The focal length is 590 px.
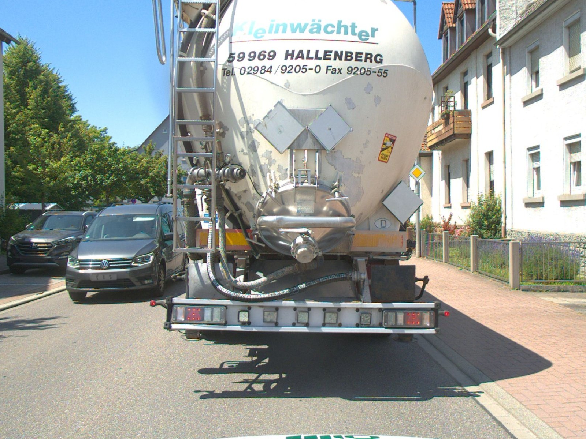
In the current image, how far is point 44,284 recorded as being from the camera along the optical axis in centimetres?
1381

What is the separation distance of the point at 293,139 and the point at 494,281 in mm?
8683

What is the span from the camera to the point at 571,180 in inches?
613

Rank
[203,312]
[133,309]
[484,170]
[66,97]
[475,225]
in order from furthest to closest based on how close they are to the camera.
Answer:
[66,97]
[484,170]
[475,225]
[133,309]
[203,312]

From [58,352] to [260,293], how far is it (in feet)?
9.52

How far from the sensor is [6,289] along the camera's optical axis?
12.8 metres

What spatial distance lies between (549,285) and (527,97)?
26.8ft

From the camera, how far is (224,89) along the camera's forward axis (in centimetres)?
521

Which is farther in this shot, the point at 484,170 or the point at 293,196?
the point at 484,170

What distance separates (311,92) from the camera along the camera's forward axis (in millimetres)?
5062

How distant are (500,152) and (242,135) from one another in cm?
1678

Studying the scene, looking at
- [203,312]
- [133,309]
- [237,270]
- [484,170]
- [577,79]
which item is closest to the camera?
[203,312]

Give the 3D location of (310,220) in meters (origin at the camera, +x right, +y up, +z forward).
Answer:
(0.14, -0.01, 4.75)

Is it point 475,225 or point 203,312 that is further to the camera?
point 475,225

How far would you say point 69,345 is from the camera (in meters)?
7.36

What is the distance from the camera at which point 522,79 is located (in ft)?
60.1

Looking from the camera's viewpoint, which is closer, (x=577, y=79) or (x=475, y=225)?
(x=577, y=79)

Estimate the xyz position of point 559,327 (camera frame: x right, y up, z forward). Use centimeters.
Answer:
(352, -136, 776)

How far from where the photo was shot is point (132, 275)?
11.2 m

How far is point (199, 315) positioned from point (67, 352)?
2.83 metres

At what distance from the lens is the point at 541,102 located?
1696cm

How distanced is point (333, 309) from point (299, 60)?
205cm

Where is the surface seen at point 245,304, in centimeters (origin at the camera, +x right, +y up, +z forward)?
(-40, -68, 501)
